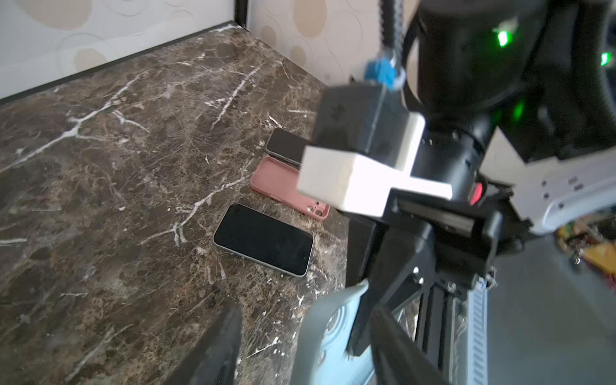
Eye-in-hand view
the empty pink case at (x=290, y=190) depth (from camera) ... 39 centimetres
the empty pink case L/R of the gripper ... left
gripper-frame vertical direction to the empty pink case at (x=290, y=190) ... down
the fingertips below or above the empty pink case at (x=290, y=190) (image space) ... below
